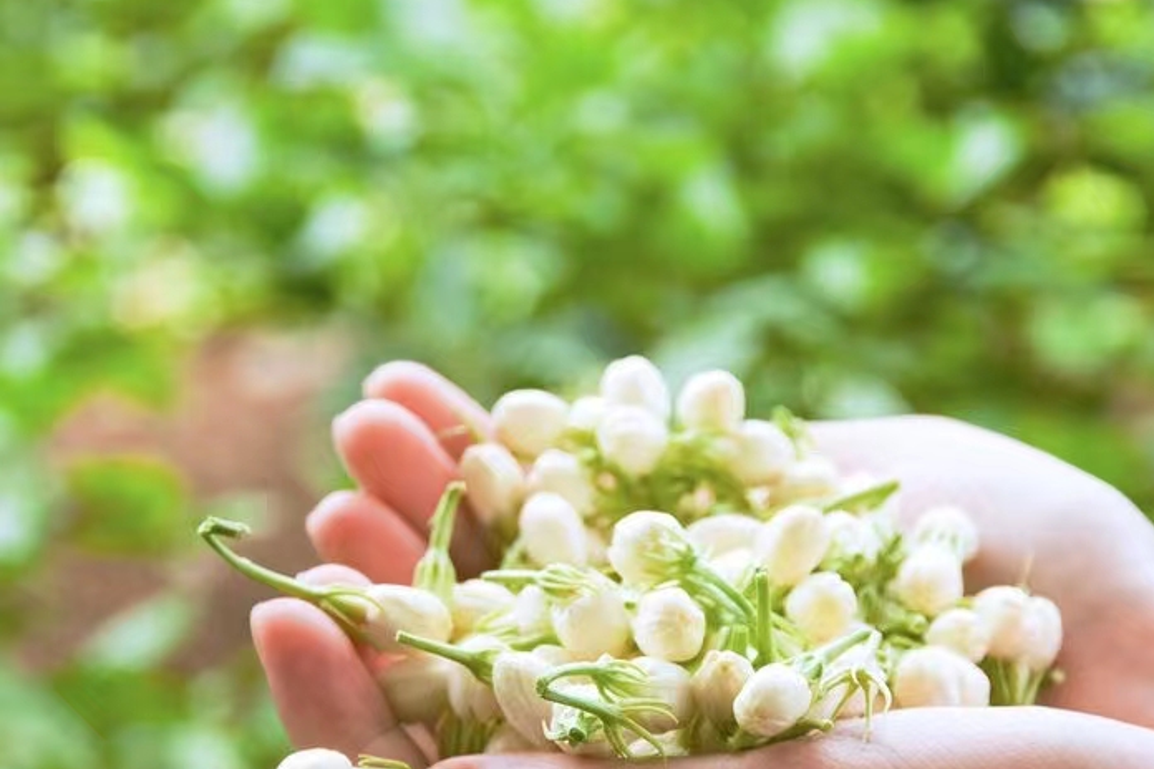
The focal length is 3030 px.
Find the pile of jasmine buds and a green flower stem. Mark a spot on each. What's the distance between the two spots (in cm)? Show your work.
Pile of jasmine buds: at (657, 602), depth ~ 48.5 cm
Green flower stem: at (451, 653), depth ~ 48.8 cm
Difference across the image ~ 3.4 cm
Depth difference = 48.8 - 48.5 = 0.3 cm
Distance = sqrt(difference across the image**2 + depth difference**2) = sqrt(3.4**2 + 0.3**2) = 3.4 cm
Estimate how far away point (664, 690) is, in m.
0.482
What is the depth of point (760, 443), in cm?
56.6
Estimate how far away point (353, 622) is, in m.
0.523
